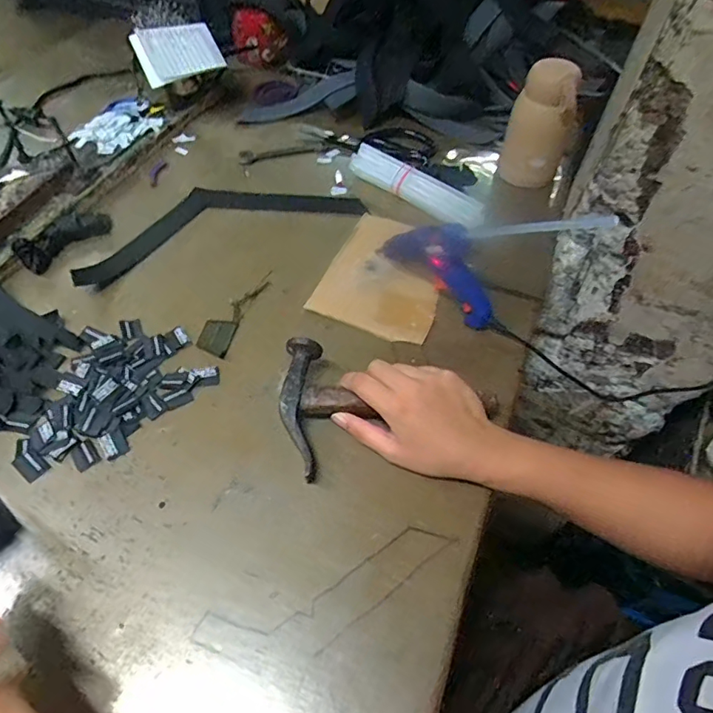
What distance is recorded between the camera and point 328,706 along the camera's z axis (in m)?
0.322

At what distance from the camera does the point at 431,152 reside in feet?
2.288

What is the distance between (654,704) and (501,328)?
1.073 ft

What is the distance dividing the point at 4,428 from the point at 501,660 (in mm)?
481

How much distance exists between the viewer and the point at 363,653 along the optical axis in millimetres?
340

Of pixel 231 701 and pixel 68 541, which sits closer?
pixel 231 701

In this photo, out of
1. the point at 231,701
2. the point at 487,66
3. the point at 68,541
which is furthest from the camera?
the point at 487,66

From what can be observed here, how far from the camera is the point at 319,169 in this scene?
683 mm

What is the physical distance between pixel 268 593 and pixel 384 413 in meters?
0.158

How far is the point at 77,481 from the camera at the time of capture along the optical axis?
40.8 centimetres

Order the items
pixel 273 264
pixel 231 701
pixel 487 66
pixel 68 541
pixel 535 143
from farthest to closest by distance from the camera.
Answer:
1. pixel 487 66
2. pixel 535 143
3. pixel 273 264
4. pixel 68 541
5. pixel 231 701

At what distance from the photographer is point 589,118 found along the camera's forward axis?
2.519ft

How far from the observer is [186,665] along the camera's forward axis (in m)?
0.335

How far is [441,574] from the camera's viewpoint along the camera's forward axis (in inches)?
14.73

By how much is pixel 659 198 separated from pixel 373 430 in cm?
31.6

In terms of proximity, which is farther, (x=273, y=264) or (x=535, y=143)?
(x=535, y=143)

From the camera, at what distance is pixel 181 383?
1.526ft

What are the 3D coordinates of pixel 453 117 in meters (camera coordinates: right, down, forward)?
(0.147, -0.361, 0.759)

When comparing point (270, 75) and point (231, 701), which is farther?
point (270, 75)

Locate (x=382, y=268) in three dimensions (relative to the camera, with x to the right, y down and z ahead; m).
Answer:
(0.028, -0.097, 0.554)

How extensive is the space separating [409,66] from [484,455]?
594mm

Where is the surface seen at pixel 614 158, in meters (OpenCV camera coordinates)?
(0.223, -0.171, 0.435)

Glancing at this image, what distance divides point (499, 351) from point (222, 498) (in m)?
0.294
